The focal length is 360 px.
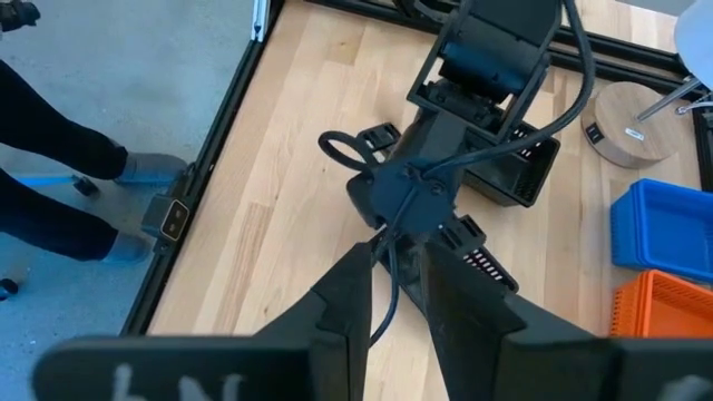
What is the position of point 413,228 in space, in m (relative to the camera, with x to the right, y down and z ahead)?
(0.045, 0.022, 0.285)

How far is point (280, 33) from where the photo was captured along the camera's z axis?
591mm

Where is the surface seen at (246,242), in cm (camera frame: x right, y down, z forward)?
(-14.2, 5.4, 47.3)

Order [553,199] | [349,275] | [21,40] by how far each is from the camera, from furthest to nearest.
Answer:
[21,40], [553,199], [349,275]

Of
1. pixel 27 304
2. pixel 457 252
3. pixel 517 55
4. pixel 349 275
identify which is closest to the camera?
pixel 349 275

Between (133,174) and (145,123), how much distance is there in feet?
0.90

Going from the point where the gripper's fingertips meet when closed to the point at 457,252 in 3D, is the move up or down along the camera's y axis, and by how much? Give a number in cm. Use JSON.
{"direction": "down", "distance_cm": 3.0}

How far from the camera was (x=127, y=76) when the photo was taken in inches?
59.10

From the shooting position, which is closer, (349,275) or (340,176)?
(349,275)

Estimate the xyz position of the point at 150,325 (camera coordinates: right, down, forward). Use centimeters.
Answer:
(-24.5, 15.0, 43.1)

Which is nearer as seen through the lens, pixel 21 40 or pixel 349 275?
pixel 349 275

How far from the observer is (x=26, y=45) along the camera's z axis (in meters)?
1.51

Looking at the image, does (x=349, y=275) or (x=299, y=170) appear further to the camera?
(x=299, y=170)

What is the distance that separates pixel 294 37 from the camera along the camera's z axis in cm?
59.1

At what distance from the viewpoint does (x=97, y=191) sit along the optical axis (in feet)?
4.38

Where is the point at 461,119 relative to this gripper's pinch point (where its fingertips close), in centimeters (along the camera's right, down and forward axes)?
(6.8, -7.8, 15.9)

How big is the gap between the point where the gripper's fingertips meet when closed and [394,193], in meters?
0.17

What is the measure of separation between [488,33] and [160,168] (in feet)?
4.39

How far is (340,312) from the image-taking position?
0.07 m

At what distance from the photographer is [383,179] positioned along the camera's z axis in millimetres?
275

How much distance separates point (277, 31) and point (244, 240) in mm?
349

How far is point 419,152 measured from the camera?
25.4 centimetres

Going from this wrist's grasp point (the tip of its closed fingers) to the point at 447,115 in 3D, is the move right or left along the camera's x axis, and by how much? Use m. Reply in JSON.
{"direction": "right", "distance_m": 0.057}

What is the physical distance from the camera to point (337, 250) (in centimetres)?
47.9

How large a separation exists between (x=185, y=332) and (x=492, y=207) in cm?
43.5

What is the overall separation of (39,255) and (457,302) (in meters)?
1.62

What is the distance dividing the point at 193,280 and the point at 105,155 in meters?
0.93
